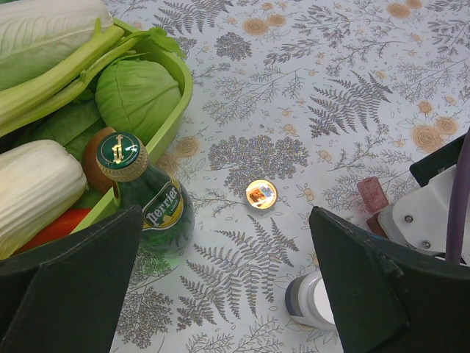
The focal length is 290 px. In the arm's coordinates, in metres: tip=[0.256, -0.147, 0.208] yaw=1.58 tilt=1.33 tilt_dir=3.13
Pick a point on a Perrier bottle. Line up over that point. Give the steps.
Perrier bottle: at (144, 185)
Where the gripper would land: (217, 270)
Offset right in the picture: about -0.053 m
Offset up in the picture: about 0.030 m
Picture right, in the arm's axes = (cos(yaw), sin(yaw)) = (cos(1.58), sin(1.58)) = (-0.009, 1.000)
Picture up, in the arm's axes = (-sin(yaw), cos(yaw)) = (-1.000, -0.009)
Move = offset right * picture right + offset up * picture up = -0.053 * (-0.009, 1.000) + 0.030 * (-1.000, -0.009) = (-0.030, -0.053) m
Target = tip + move = (0.256, -0.147) + (-0.030, -0.053) = (0.226, -0.200) m
Distance to move = sqrt((-0.030)^2 + (-0.053)^2) = 0.061 m
Lined up to begin with (within 0.02 m)? 0.061 >= 0.02, so no
